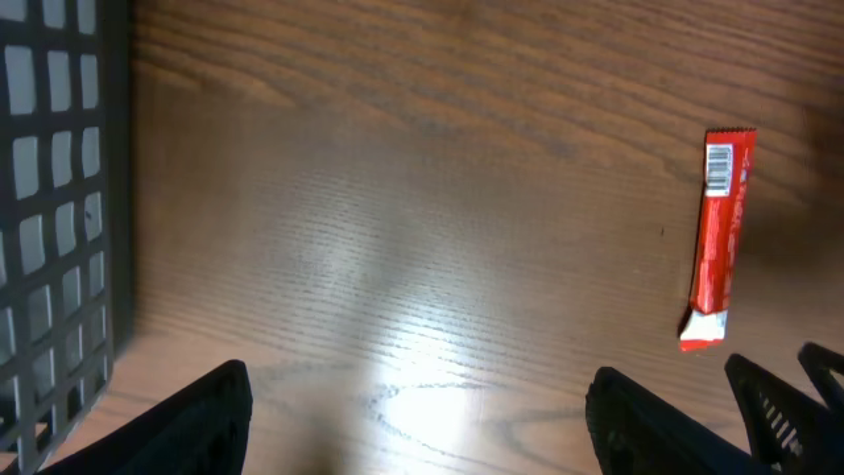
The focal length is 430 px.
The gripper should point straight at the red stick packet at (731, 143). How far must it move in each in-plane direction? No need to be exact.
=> 195 mm to the right and 8 mm up, then it's aligned.
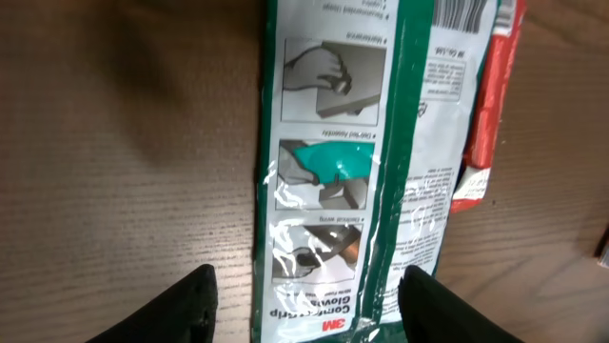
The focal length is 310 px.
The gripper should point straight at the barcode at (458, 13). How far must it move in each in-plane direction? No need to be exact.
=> 83 mm to the right and 76 mm up, then it's aligned.
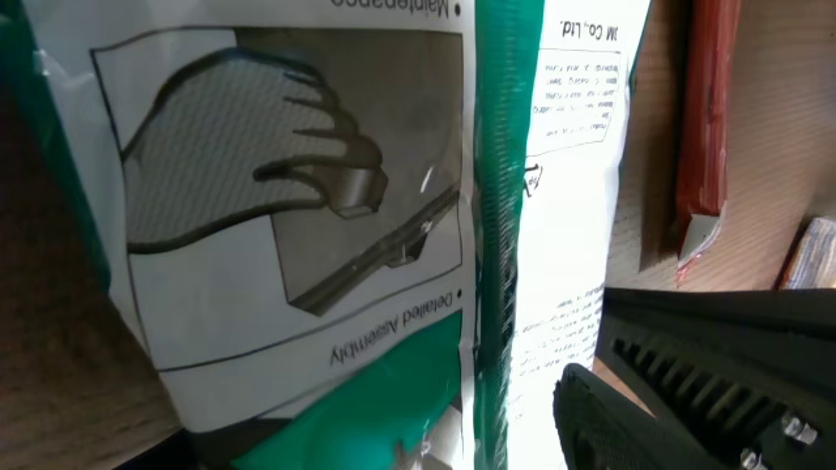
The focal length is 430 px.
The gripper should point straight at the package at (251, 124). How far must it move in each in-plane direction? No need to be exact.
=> 22 mm to the left and 61 mm up, then it's aligned.
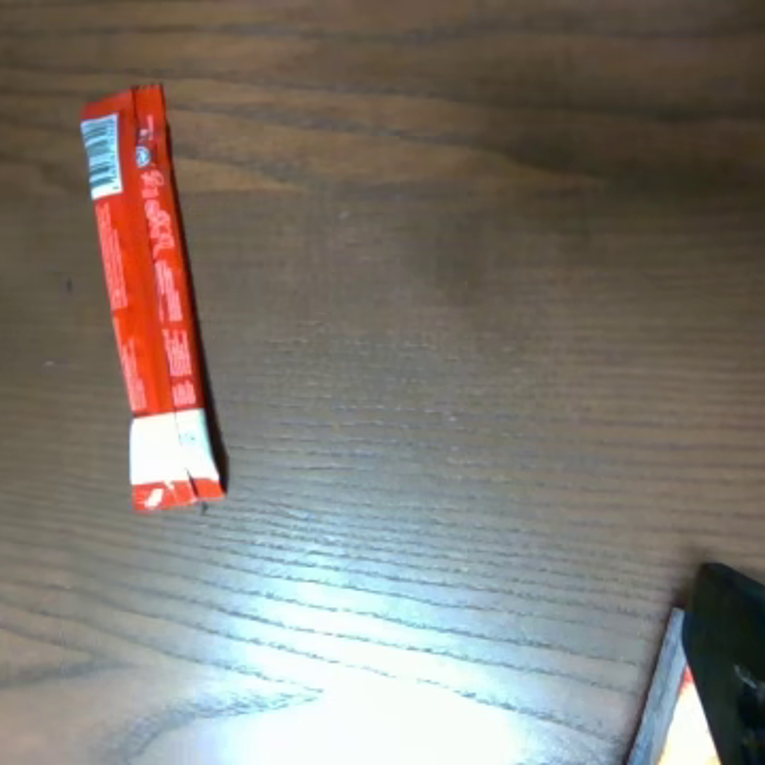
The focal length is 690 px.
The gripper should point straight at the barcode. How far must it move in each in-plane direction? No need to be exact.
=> 87 mm to the left and 49 mm up, then it's aligned.
